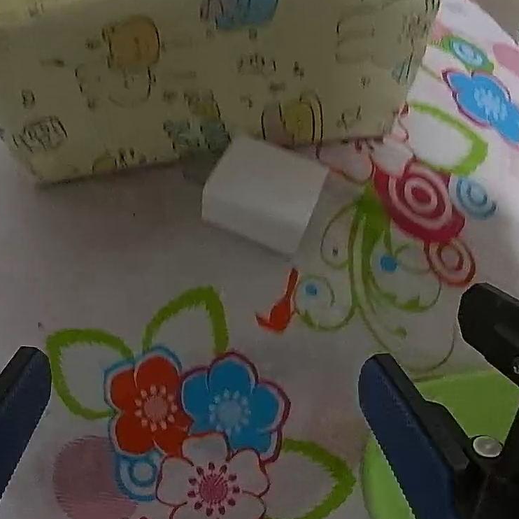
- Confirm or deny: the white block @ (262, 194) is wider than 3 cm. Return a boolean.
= True
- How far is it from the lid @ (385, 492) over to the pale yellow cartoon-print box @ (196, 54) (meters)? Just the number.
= 0.181
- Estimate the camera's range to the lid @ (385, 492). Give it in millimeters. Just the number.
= 131
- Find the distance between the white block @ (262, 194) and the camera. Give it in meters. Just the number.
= 0.176
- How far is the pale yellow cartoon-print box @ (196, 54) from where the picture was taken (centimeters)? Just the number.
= 15.0
